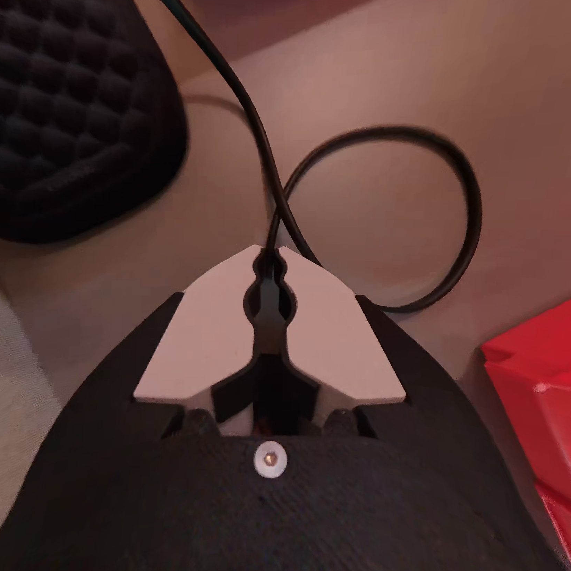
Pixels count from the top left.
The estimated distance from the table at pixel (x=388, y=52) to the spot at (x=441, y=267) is 12.8 cm.
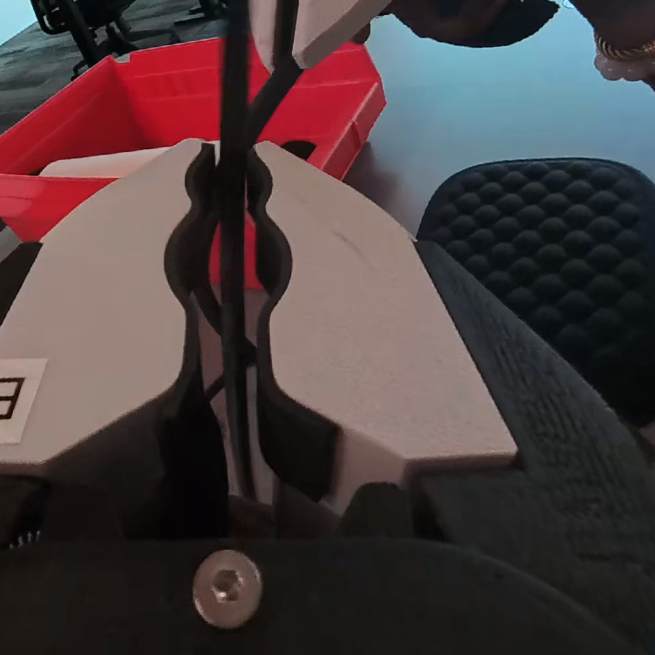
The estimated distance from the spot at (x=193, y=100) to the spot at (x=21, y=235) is 20.8 cm.
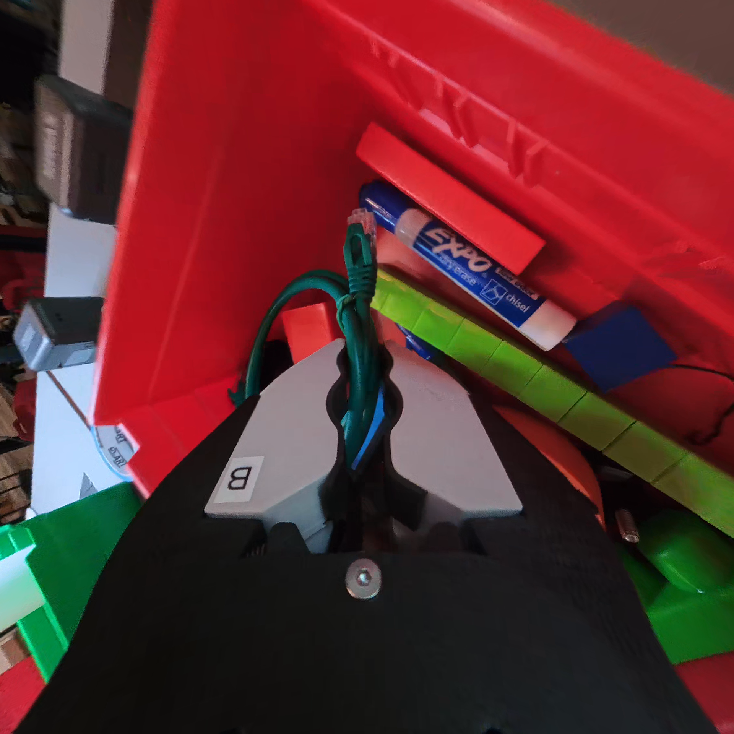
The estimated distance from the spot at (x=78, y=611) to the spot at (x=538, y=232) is 49.7 cm.
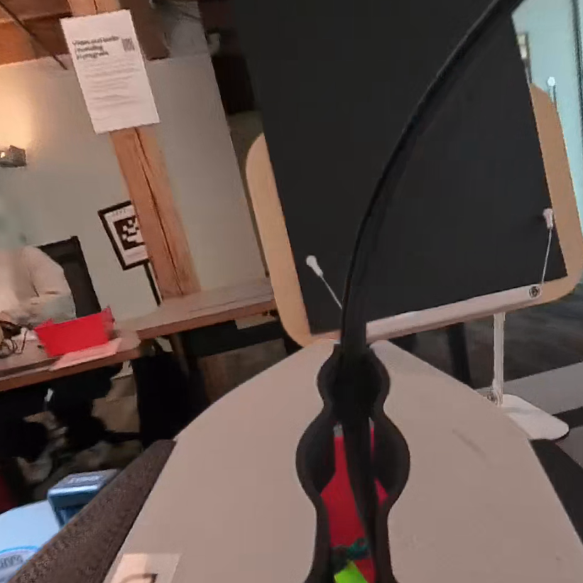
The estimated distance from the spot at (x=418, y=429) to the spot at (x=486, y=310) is 53.1 cm.
